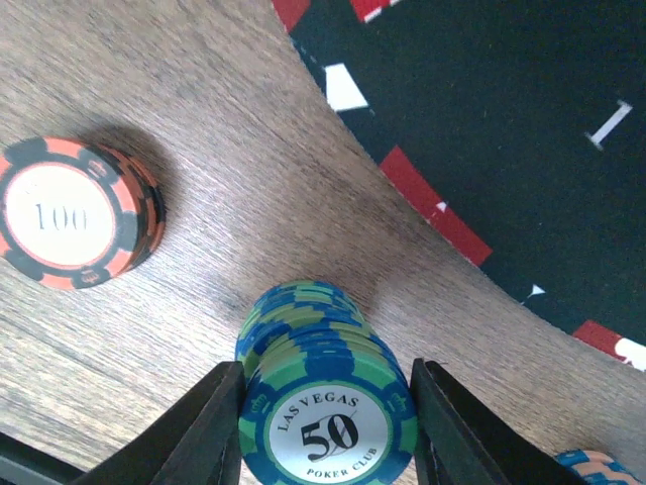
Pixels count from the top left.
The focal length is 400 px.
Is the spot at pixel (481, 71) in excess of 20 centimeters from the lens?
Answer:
no
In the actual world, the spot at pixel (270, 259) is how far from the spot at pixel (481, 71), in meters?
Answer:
Close to 0.080 meters.
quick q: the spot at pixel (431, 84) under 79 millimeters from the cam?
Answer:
no
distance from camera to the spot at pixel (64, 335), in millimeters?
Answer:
Its depth is about 127 millimeters.
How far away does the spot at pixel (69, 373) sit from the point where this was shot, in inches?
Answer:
About 5.2 inches from the camera.
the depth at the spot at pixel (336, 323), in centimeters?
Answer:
The depth is 9.5 centimeters.
